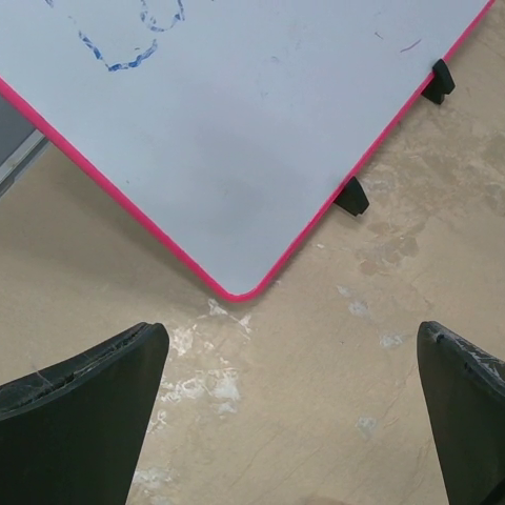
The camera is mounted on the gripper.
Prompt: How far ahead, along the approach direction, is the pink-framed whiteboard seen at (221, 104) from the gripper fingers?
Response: 18.3 cm

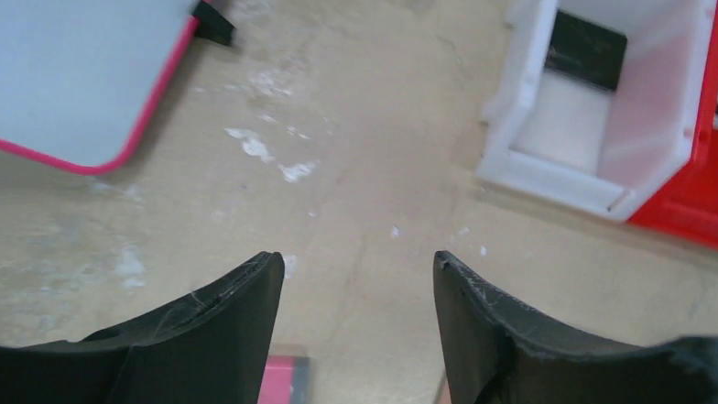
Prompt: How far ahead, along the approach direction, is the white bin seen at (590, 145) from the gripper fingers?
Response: 16.9 cm

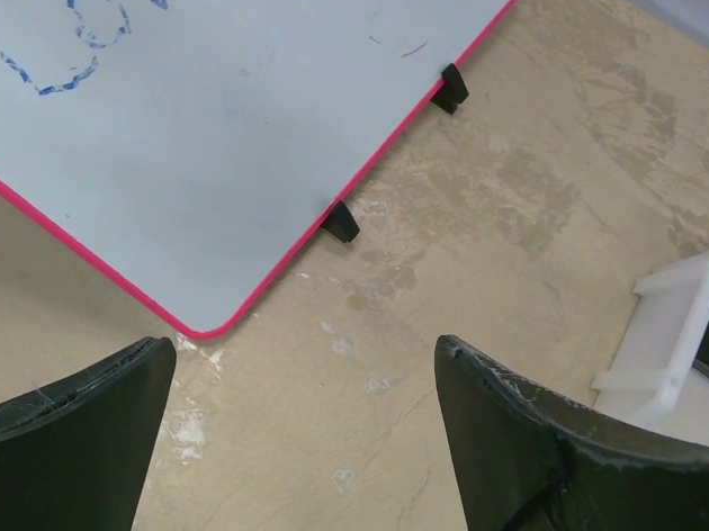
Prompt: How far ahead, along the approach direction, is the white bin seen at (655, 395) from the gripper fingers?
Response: 5.9 cm

